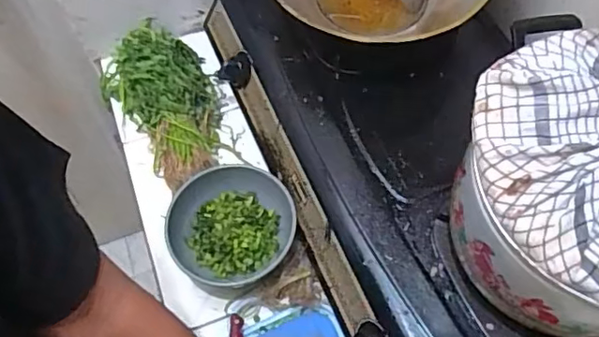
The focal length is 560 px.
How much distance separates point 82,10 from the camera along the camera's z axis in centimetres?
80.7

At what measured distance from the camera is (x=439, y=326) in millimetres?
586

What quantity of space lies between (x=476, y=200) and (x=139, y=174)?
519 mm

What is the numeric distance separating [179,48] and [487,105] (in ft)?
1.693

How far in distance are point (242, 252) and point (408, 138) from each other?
0.253m

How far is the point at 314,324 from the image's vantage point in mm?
681

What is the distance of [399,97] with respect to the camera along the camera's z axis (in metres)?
0.715

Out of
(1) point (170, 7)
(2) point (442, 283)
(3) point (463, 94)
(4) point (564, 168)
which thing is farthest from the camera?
(1) point (170, 7)

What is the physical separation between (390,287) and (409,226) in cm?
7.5

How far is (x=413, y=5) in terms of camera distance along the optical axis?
2.441 ft

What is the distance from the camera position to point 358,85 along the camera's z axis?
72.4 cm

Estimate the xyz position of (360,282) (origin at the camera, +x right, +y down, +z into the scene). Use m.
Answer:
(0.069, 0.128, 0.628)

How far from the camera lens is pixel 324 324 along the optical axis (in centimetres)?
68.1

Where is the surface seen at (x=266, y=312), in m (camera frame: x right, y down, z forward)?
(-0.040, 0.180, 0.706)

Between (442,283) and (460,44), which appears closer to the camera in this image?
(442,283)

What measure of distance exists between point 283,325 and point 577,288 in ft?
1.213

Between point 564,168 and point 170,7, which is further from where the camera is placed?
point 170,7

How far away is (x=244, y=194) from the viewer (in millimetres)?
747

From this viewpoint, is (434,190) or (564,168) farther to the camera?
(434,190)

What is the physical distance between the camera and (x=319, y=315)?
68.6 centimetres

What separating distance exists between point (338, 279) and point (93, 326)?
0.314 metres

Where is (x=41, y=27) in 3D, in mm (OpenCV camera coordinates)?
(-409, -225, 898)

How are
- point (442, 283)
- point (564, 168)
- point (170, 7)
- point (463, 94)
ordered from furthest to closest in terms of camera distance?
point (170, 7) → point (463, 94) → point (442, 283) → point (564, 168)
